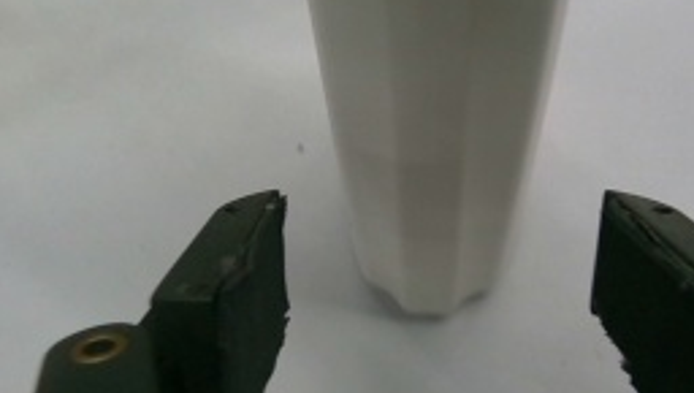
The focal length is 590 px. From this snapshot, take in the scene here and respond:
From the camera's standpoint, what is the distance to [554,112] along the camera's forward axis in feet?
0.70

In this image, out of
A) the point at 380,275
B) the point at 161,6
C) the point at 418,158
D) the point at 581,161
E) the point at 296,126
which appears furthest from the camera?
the point at 161,6

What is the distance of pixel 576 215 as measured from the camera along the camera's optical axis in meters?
0.19

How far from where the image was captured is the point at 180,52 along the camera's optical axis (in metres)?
0.25

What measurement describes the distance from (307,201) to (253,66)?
71mm

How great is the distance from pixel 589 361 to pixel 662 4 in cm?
16.0

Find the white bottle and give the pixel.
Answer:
(432, 79)

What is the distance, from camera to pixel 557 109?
21.4cm

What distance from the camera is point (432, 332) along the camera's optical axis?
0.572 feet

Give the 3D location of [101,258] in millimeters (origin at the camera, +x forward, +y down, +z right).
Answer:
(202, 21, -81)

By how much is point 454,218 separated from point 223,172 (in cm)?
10.2

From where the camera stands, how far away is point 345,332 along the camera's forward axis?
0.18 meters

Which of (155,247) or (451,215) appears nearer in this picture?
(451,215)

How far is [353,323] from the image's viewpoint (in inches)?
7.04

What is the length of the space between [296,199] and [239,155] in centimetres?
3.0

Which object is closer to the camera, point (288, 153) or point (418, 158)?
point (418, 158)

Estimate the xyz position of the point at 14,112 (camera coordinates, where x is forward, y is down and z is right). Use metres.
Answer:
(0.243, -0.033, -0.131)

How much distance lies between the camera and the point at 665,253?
0.08m
